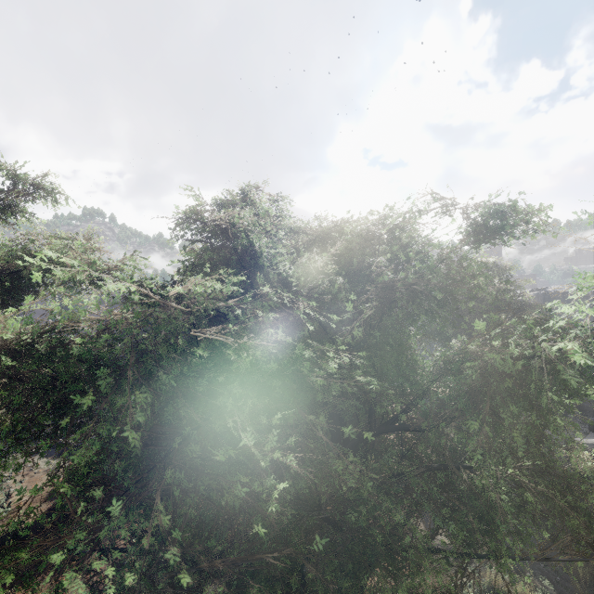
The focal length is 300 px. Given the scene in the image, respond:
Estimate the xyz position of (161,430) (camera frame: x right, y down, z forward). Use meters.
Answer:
(-0.86, 0.85, 1.89)

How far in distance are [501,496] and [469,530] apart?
0.69 metres

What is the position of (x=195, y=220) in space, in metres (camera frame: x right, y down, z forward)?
(-1.39, -1.05, 4.06)

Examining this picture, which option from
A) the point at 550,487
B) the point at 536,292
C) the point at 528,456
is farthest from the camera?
the point at 536,292

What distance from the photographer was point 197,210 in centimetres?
411

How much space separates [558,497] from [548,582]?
232 inches

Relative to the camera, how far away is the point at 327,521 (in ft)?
8.70

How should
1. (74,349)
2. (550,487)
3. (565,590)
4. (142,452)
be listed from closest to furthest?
(74,349) → (142,452) → (550,487) → (565,590)

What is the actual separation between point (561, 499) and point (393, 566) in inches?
99.0

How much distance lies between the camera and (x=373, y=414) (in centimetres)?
412

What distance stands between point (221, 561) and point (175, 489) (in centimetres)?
37

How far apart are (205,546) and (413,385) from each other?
9.92 ft

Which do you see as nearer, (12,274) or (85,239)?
(12,274)

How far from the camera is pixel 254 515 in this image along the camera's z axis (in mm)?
1558

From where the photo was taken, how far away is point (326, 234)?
6.64 m

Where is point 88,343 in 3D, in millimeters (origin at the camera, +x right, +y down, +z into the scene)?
(-1157, 260, 1649)

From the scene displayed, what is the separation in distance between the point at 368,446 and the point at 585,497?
2.40m

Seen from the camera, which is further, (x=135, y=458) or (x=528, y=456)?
(x=528, y=456)

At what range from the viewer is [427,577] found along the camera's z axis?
243 centimetres

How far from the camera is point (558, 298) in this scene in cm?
2967

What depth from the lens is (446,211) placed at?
365cm

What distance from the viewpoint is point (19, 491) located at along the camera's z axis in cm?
158

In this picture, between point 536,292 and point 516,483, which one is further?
point 536,292
